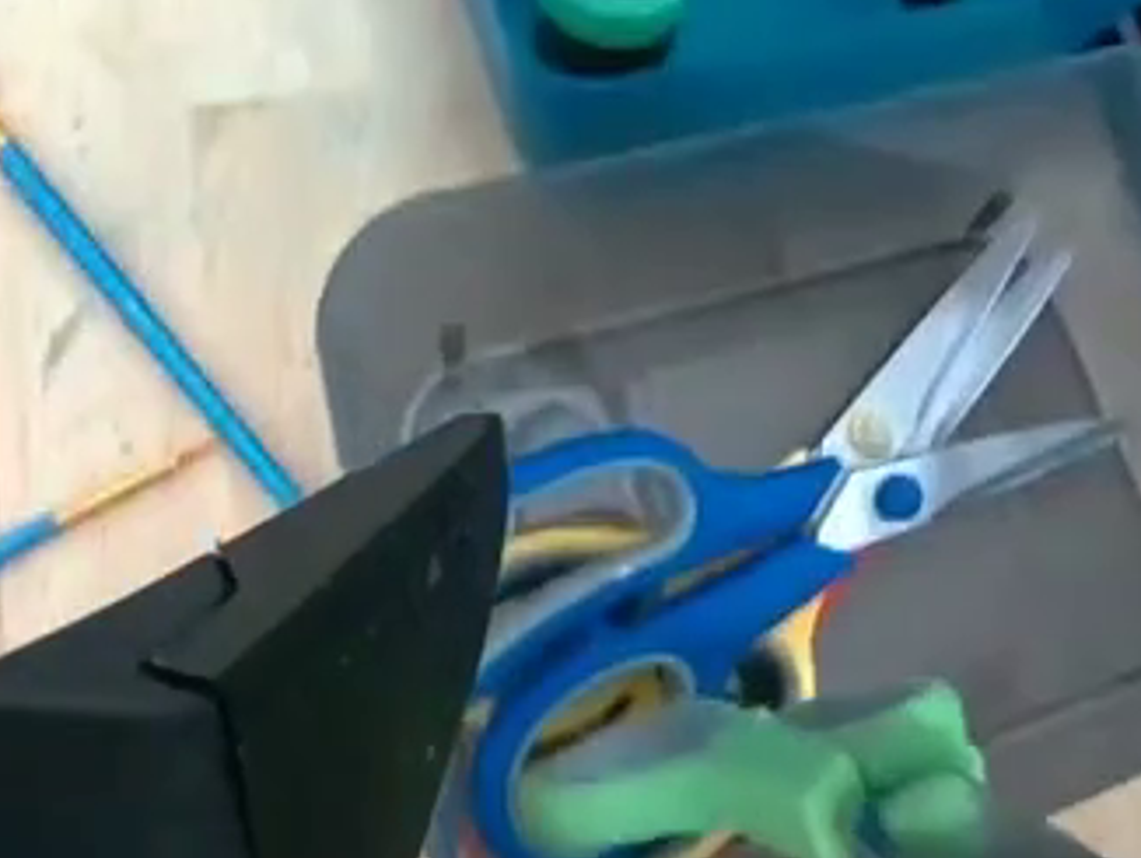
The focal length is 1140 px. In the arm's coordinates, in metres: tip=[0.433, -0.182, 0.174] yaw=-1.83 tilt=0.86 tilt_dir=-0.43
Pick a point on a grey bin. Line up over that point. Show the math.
Grey bin: pixel (638, 274)
Spot straight below the gripper: (654, 639)
Offset right in the image ≈ 0.000 m
Offset up in the image ≈ 0.097 m
Image right, in the arm's axes = (cos(yaw), sin(yaw)) = (cos(-1.83), sin(-1.83)) = (-0.256, -0.967)
Image up, in the arm's axes = (-sin(yaw), cos(yaw)) = (0.967, -0.256)
Move = offset right × image right + offset up × image up = 0.000 × (-0.256, -0.967) + 0.097 × (0.967, -0.256) = (0.094, -0.025) m
Goal = tip + move = (0.433, -0.182) + (0.094, -0.025) = (0.527, -0.207) m
Length of the move = √(0.094² + (-0.025)²) = 0.097 m
Lined up before moving (within 0.02 m)? 0.097 ≥ 0.02, so no
